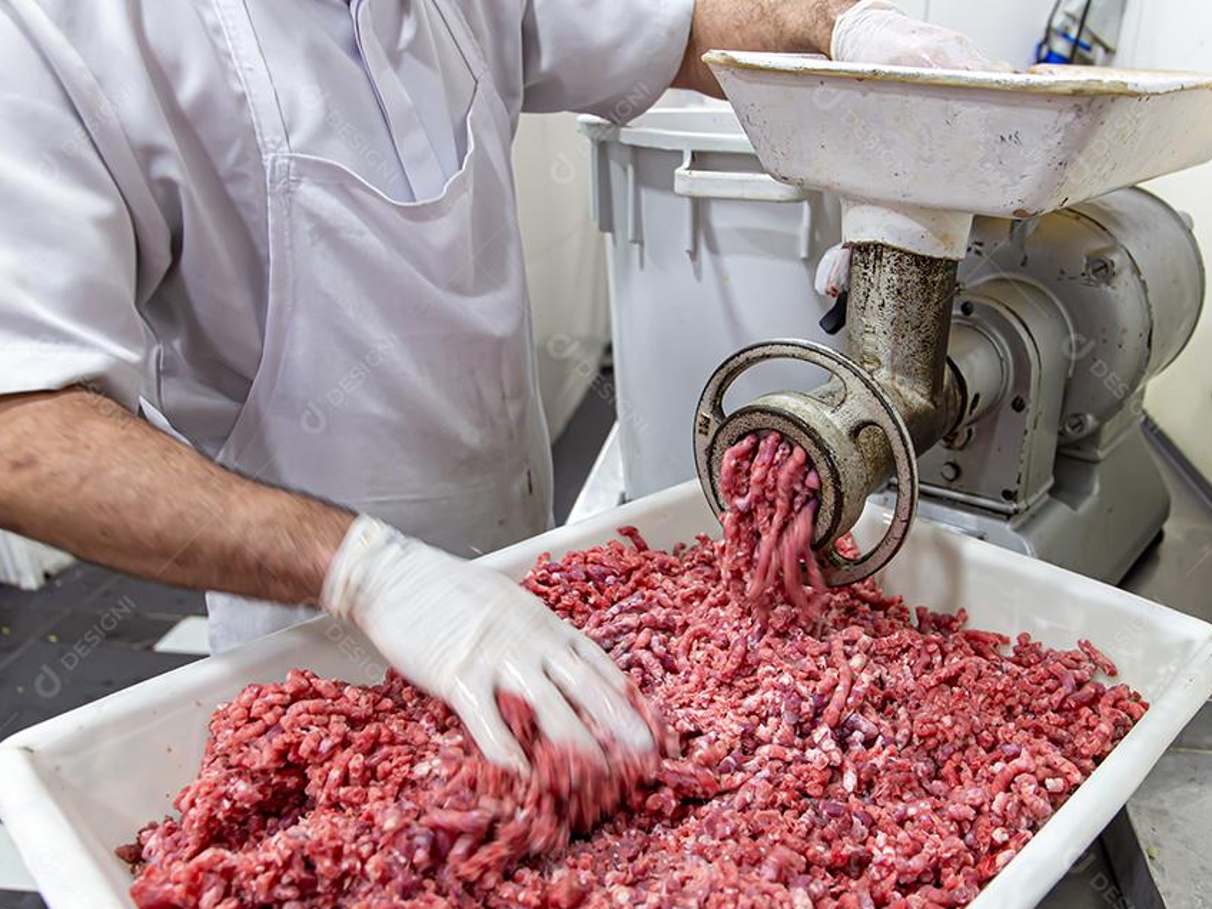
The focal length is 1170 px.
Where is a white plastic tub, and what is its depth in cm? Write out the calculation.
Pixel: (697, 272)
Opposite edges: (678, 483), (707, 105)
Span in the image = √((707 − 678)² + (483 − 105)²) = 379 px
Physical span ≈ 55.1 cm
Distance from the camera = focal length × physical span / span in the image = 1170 × 55.1 / 379 = 170.1 cm
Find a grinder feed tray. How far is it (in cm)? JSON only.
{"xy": [979, 130], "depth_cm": 95.2}
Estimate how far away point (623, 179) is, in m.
1.73
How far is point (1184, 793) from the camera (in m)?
1.08
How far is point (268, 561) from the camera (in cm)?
97.9
